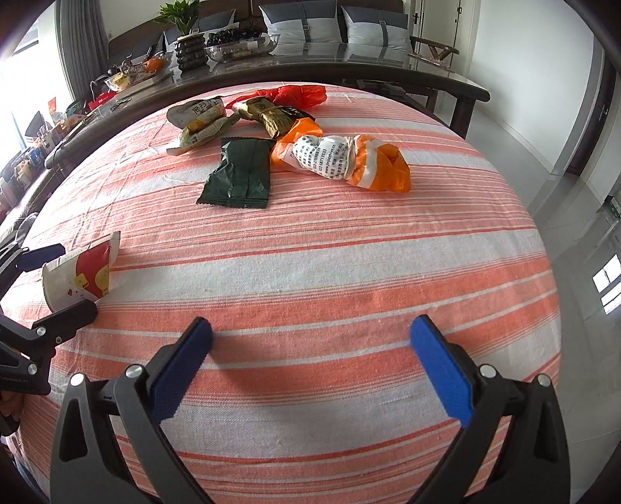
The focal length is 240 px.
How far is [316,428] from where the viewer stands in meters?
0.084

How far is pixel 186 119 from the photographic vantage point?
0.664ft

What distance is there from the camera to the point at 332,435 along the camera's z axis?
0.082 m

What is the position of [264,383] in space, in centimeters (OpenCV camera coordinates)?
(-2.1, 5.8, 9.7)

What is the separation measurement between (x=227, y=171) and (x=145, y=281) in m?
0.099

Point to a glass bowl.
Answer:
(241, 42)

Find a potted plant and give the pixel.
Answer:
[186, 23]

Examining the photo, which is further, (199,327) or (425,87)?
(425,87)

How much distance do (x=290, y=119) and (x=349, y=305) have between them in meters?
0.192

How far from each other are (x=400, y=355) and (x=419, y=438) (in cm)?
4.4

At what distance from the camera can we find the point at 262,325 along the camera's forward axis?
113 millimetres

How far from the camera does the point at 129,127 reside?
1.037ft

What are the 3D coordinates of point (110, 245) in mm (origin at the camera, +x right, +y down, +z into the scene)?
(-135, -7, 120)

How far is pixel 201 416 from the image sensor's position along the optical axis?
0.085 m

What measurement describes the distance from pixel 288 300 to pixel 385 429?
0.081 metres

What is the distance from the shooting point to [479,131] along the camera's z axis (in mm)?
1370

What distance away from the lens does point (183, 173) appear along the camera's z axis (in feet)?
0.630

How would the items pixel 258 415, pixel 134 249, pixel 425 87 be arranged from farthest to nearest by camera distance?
pixel 425 87, pixel 134 249, pixel 258 415
